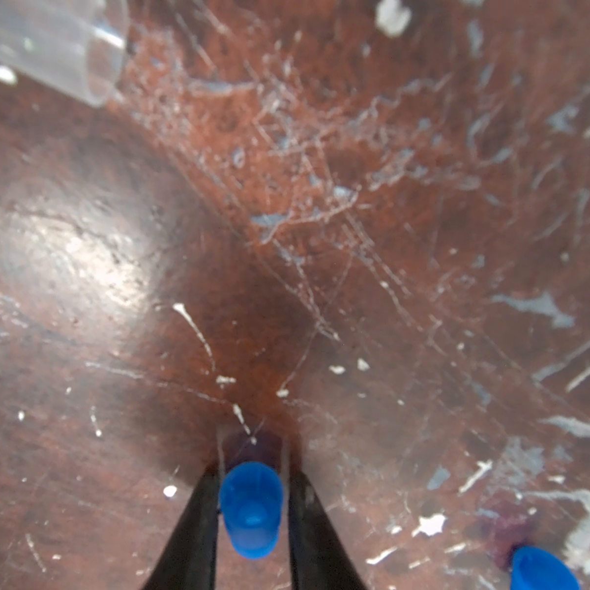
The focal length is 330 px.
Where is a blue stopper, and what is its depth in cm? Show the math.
Position in the image: (250, 490)
Edge pixels: (221, 510), (281, 510)
Size in pixels = 281 - 221 = 60 px
True size ≈ 1.5 cm
Depth = focal length × true size / size in pixels = 330 × 1.5 / 60 = 8.2 cm
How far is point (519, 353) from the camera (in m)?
0.08
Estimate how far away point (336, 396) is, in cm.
8.4
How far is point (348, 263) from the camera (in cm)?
7.0
